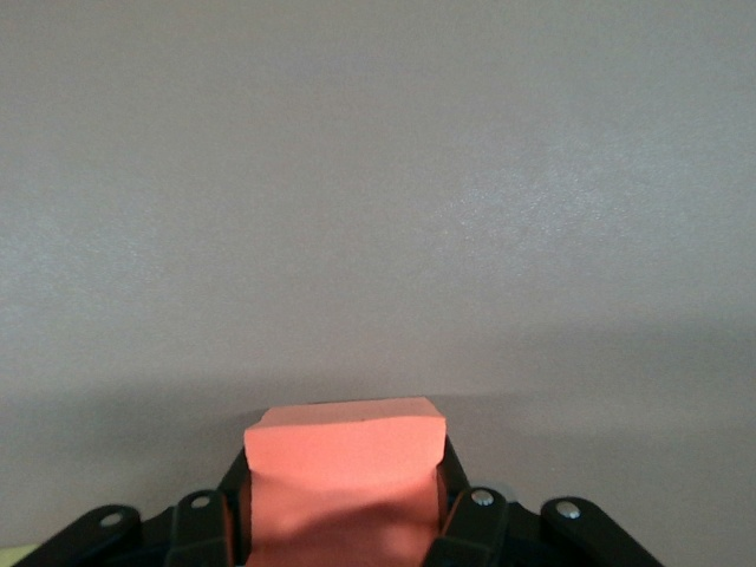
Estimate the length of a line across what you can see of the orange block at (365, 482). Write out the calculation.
True size: about 5.4 cm
Edges: (253, 482), (436, 482)
Size in pixels = 436 - 253 = 183 px
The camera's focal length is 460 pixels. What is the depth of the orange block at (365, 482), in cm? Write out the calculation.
Distance = focal length * true size / size in pixels = 460 * 5.4 / 183 = 13.6 cm
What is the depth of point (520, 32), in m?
0.210
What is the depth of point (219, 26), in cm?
20.8
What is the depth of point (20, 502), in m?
0.196
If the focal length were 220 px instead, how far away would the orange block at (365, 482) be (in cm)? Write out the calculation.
Distance = focal length * true size / size in pixels = 220 * 5.4 / 183 = 6.5 cm
